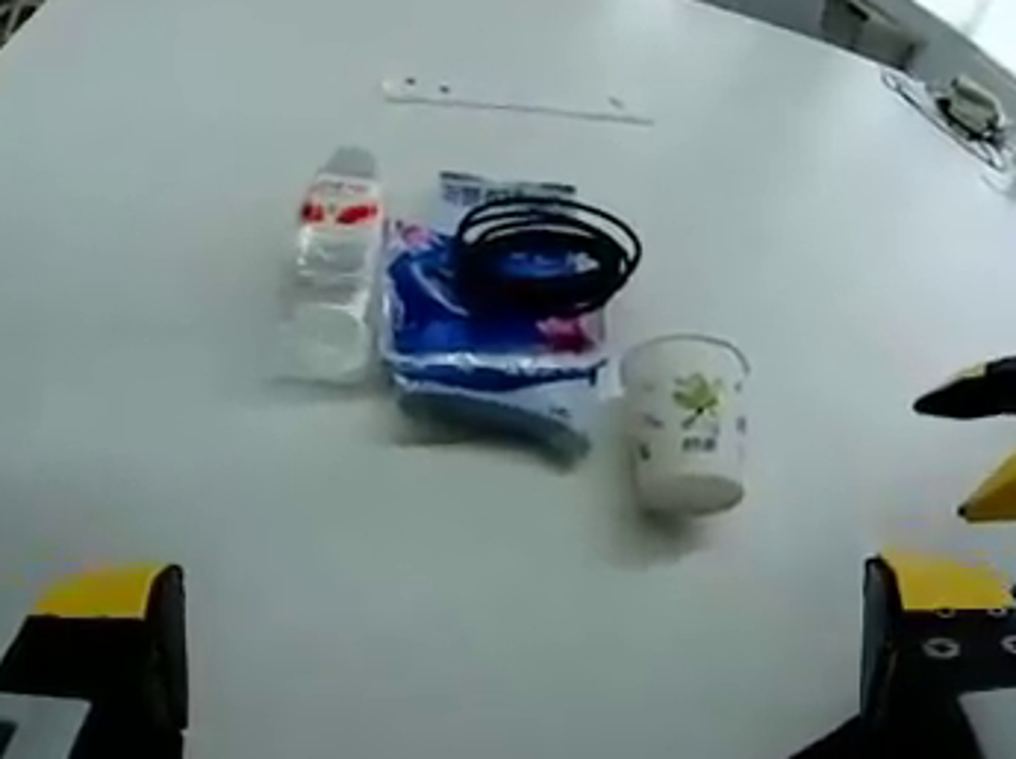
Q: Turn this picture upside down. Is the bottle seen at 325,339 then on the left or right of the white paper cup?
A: right
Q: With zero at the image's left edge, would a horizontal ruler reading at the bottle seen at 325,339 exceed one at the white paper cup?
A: no
